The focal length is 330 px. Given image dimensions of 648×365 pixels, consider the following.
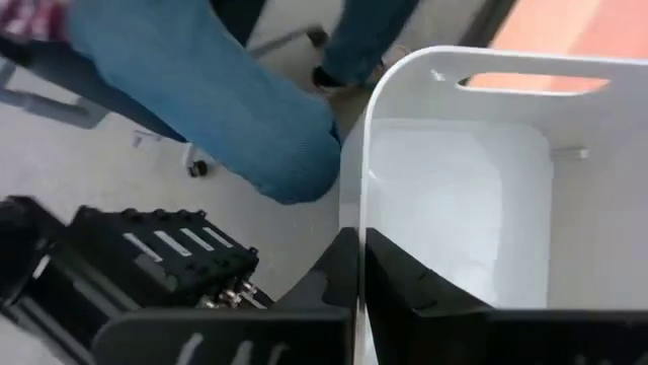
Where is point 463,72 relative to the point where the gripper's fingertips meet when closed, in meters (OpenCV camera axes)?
(0.042, -0.061, 0.016)

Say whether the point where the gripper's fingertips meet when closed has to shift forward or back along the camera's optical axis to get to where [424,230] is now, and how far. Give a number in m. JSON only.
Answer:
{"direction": "forward", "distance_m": 0.073}

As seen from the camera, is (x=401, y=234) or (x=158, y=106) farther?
(x=158, y=106)

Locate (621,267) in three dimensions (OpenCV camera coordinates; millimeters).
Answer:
(150, 42, 165)

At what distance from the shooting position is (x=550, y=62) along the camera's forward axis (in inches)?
4.56

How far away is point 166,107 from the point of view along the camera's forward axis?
16.73 inches

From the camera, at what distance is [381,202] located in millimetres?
177

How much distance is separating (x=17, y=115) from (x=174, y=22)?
1359 millimetres

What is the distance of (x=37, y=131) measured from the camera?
126.0 centimetres

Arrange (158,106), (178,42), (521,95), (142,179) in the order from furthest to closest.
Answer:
(142,179) > (158,106) > (178,42) > (521,95)

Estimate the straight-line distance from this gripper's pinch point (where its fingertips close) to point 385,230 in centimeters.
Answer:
7.3

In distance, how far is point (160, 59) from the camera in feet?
1.303

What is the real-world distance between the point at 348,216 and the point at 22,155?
1.657 meters

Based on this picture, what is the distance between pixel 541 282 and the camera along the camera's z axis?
19.5 centimetres

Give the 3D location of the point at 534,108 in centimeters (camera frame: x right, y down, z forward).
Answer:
(10.4, -3.8, 16.4)

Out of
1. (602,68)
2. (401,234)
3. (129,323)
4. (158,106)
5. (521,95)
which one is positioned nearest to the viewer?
(129,323)

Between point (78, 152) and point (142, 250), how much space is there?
123.9 cm

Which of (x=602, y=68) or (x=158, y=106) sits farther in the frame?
(x=158, y=106)

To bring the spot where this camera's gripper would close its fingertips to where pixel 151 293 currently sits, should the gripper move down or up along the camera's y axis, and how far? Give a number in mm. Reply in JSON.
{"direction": "down", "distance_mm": 67}

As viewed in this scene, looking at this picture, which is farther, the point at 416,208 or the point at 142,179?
the point at 142,179

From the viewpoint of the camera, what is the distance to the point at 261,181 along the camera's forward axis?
0.415m

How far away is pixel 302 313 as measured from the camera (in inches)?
1.38

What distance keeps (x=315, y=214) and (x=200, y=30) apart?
0.700 m

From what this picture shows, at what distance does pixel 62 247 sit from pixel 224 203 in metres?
0.856

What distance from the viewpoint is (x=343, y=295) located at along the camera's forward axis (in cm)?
6.2

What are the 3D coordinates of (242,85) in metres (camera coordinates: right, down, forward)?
(-0.102, -0.119, 0.398)
